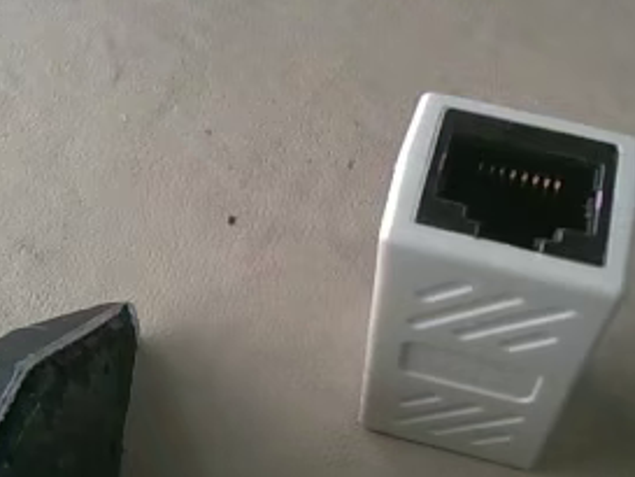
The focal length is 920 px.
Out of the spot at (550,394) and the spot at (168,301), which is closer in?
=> The spot at (550,394) is nearer the lens.
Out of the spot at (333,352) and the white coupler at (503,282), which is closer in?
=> The white coupler at (503,282), I think.
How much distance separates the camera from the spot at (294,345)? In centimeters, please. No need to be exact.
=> The spot at (294,345) sits about 10cm away.
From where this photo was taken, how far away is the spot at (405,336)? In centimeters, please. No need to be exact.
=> About 8cm from the camera.
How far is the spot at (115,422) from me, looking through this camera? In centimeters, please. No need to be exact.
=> It's 9cm away.
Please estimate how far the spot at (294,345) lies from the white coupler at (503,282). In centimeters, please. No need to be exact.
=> The distance is about 3cm.
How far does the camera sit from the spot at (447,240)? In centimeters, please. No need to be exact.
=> 8cm, roughly.
